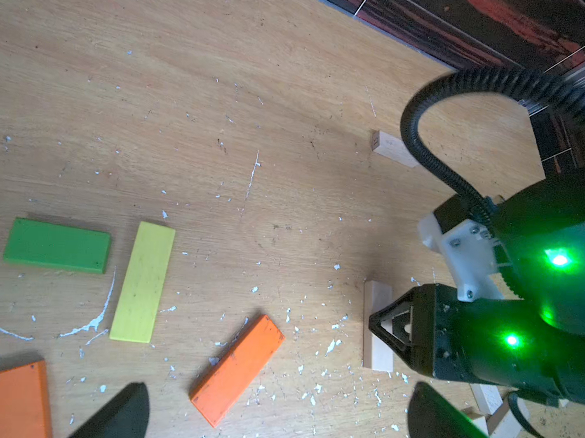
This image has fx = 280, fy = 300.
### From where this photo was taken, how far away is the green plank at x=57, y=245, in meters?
0.205 meters.

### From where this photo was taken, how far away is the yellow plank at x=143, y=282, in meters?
0.222 meters.

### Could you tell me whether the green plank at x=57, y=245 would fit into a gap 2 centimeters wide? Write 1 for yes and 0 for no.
0

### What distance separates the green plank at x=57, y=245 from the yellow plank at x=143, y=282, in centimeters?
6.5 centimeters.

